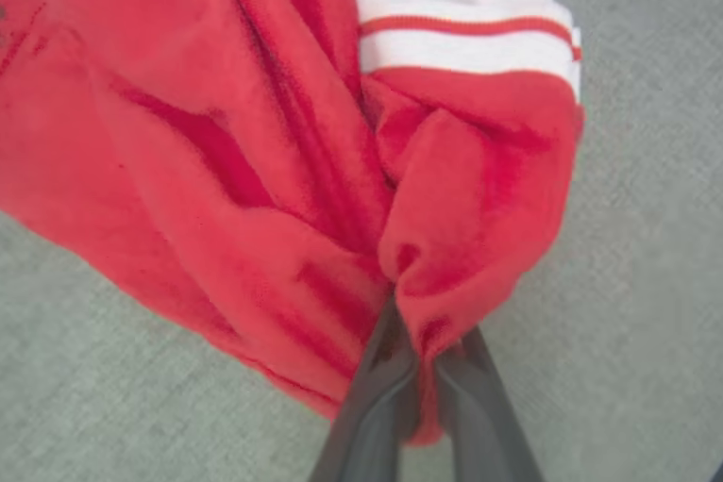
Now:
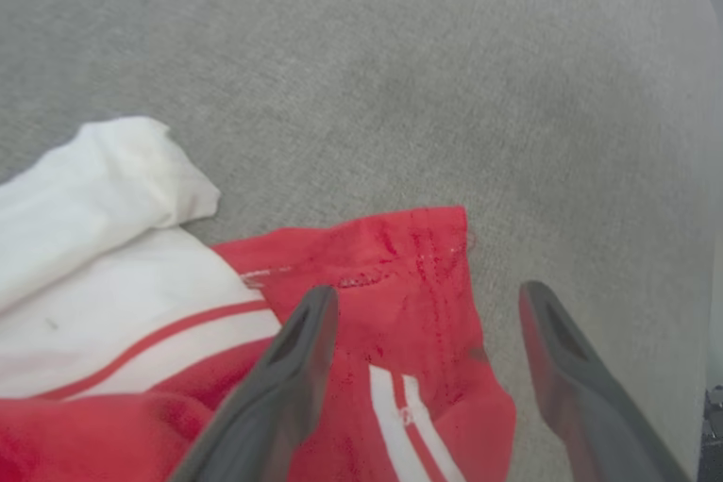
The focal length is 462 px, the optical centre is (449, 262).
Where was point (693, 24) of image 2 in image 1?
out of view
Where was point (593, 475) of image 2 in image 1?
on the gripper
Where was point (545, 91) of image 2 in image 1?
out of view
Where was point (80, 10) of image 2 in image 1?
out of view
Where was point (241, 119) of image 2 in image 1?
out of view
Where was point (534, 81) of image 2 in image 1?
out of view
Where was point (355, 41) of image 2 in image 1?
out of view
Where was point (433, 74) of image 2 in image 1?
out of view
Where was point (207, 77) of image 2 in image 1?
out of view
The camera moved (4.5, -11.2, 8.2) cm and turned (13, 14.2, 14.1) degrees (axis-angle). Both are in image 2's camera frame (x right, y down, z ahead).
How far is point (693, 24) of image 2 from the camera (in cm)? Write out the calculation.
Match in image 1: out of view, so can't triangulate
Estimated depth ≈ 28.8 cm
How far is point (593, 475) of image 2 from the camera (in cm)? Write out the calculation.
Match in image 1: it moves with the camera, so can't triangulate
Estimated depth ≈ 6.4 cm
